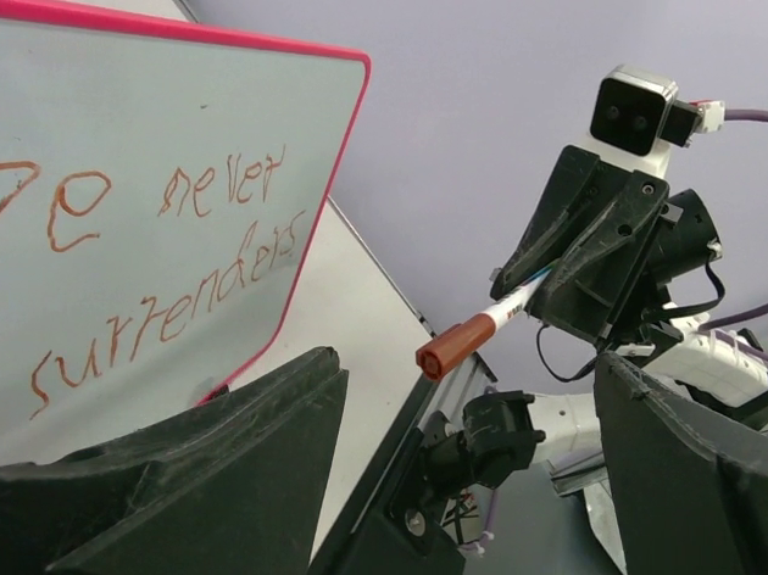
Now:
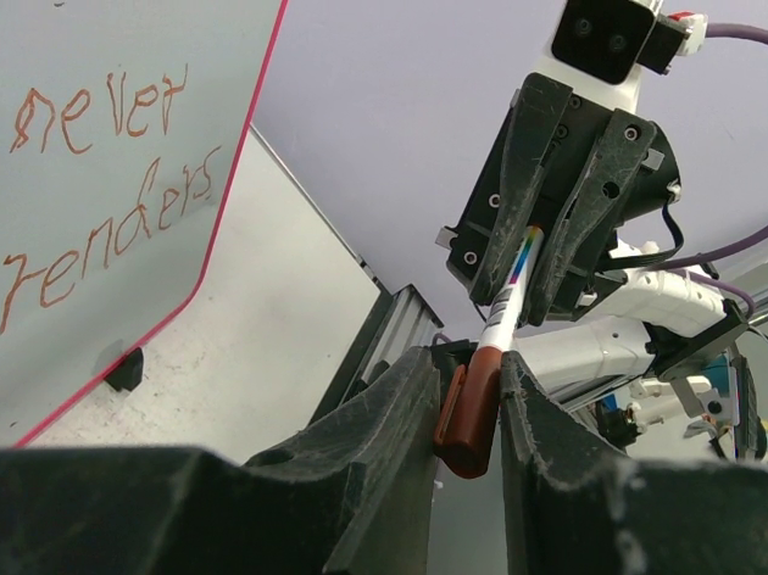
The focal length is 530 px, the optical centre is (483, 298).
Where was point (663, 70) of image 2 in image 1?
[684, 143]
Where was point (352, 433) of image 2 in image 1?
on the gripper
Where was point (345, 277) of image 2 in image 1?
[405, 331]
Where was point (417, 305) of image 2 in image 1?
[472, 360]
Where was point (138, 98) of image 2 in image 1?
[247, 172]
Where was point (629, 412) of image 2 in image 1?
hidden
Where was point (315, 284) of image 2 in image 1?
[377, 336]
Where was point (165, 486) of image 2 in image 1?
on the gripper
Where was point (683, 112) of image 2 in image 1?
[729, 174]
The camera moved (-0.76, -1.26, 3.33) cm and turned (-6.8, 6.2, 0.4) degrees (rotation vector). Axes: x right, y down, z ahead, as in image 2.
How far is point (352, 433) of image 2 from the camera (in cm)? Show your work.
In image 1: it moves with the camera, so can't triangulate
Estimated depth ≈ 8.5 cm
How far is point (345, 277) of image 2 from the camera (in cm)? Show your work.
In image 1: (405, 331)
Lens distortion: small
Without the rotation = (405, 331) rotated by (6.8, -6.2, -0.4) degrees = (345, 269)
Parallax in y = 269 - 277 = -8 px, too small to triangulate
Estimated depth ≈ 71.6 cm
